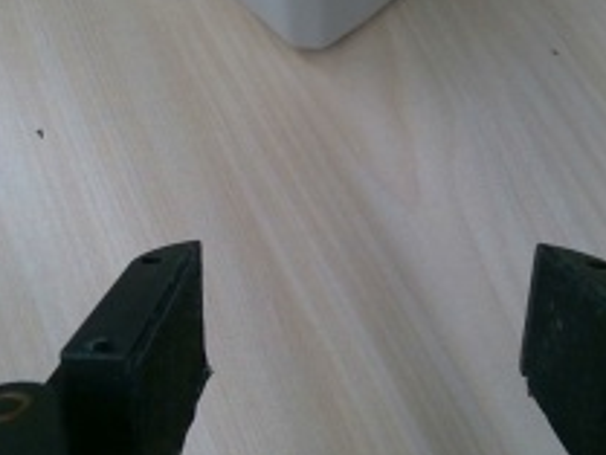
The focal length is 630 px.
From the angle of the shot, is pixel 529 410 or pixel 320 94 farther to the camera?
pixel 320 94

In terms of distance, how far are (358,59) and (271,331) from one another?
0.10 metres

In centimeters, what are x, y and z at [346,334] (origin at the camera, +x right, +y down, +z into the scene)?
(1.5, 3.6, 21.1)

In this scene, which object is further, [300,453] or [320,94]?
[320,94]

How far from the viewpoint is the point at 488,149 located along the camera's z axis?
0.22 m

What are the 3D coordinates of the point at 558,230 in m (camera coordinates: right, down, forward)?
(0.087, 0.001, 0.216)

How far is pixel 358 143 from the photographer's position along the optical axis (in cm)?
22.4

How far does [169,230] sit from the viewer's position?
21.9 centimetres

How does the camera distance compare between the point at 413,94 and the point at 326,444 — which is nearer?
the point at 326,444

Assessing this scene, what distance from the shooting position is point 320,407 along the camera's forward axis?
206 millimetres

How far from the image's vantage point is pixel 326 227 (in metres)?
0.22

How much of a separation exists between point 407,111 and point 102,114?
0.358ft

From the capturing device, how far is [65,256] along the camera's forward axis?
0.22 metres

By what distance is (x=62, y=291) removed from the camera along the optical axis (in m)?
0.21

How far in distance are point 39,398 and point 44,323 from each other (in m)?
0.16

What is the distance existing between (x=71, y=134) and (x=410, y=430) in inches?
6.14

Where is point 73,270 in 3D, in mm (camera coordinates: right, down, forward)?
(-79, 15, 217)

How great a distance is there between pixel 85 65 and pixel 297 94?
0.257ft

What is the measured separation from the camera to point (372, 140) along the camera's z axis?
224mm

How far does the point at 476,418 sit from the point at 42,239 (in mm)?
159

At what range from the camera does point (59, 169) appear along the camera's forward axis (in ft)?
0.73
